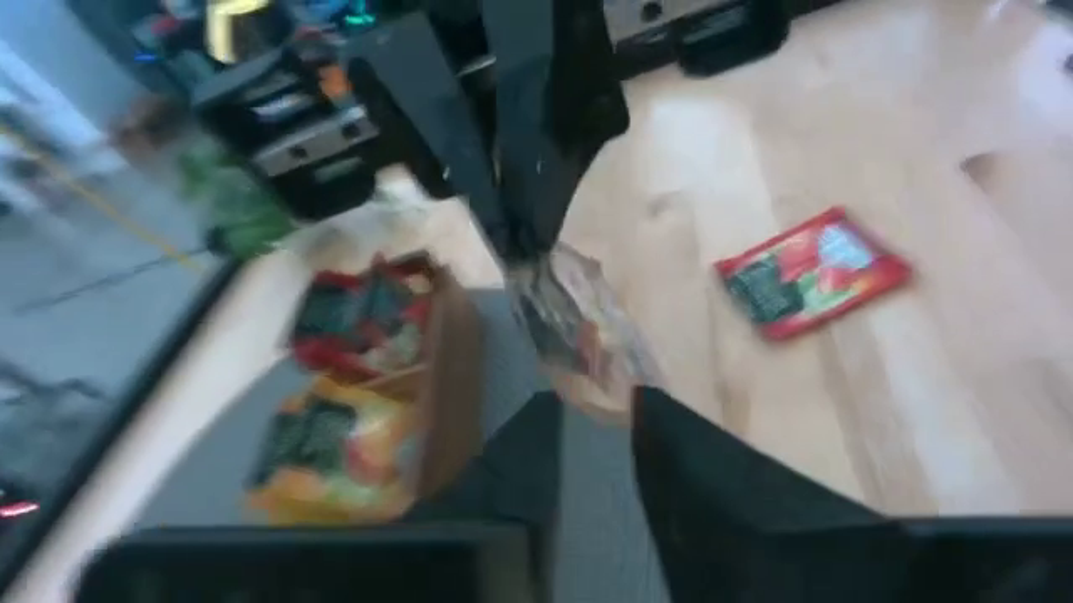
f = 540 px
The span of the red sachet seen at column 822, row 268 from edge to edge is 73 millimetres.
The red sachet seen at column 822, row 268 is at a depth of 274 millimetres.
